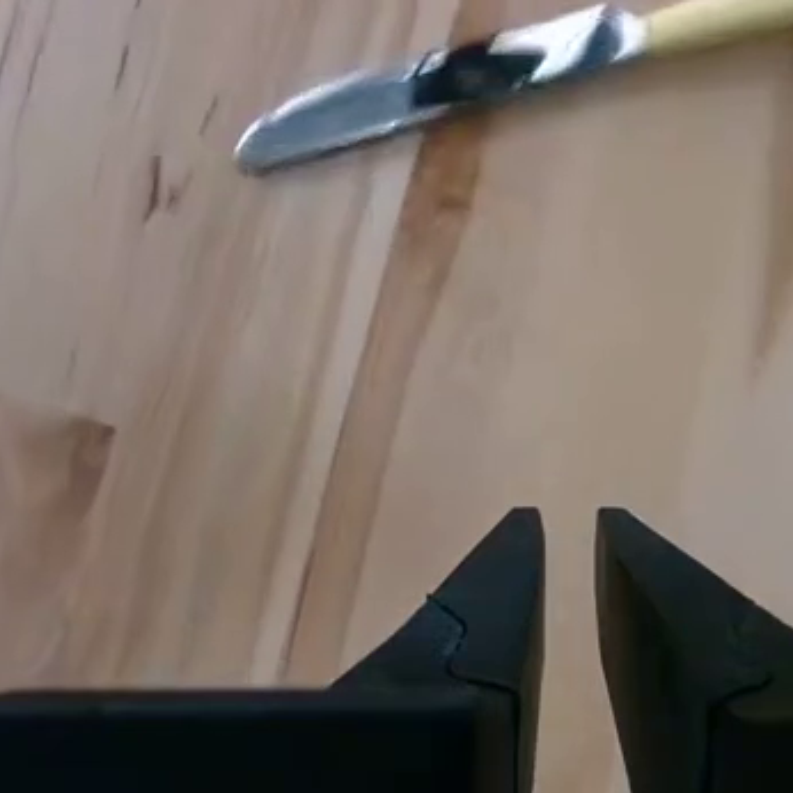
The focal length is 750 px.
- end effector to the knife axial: 0.09 m
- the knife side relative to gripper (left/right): left
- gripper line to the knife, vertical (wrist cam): up by 0.07 m
